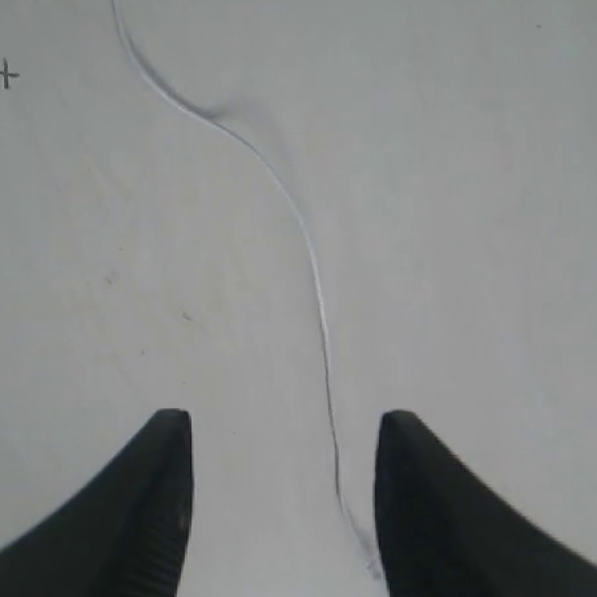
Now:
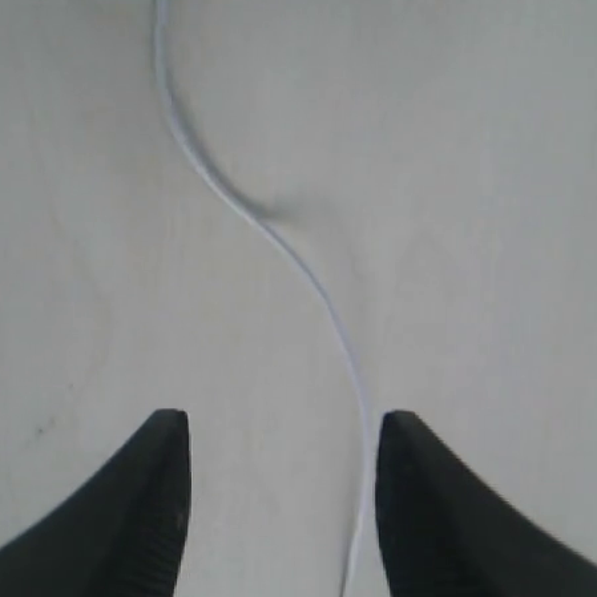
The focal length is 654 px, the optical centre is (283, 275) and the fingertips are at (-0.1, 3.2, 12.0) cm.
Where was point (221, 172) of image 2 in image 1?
[176, 91]
